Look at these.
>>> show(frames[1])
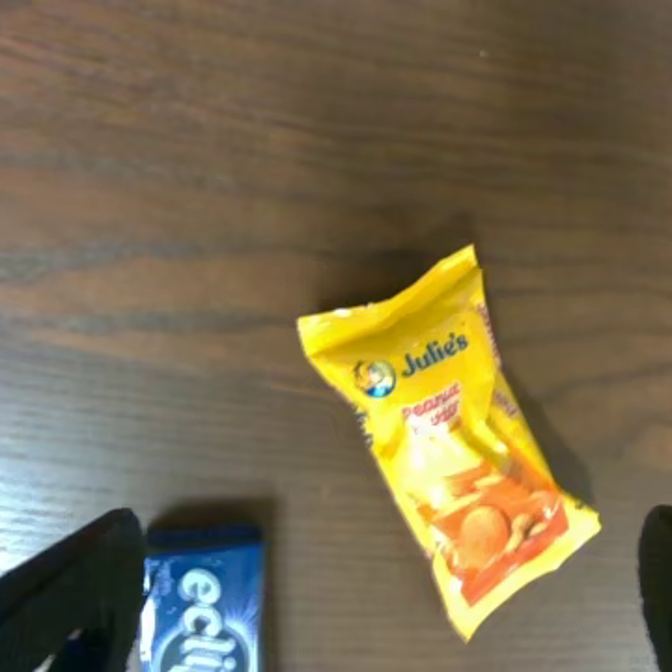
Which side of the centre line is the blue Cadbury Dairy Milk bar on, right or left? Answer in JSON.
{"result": "left"}
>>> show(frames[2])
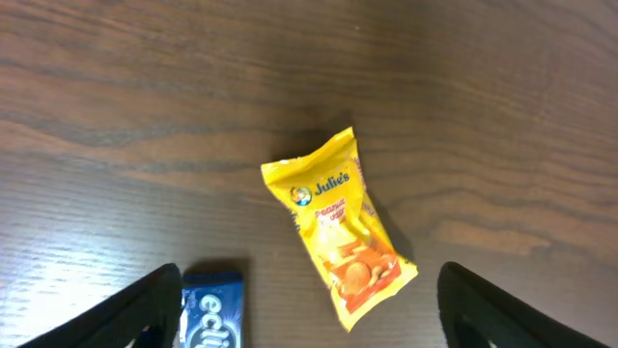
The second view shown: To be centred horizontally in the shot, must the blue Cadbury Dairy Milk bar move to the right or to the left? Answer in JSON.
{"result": "right"}
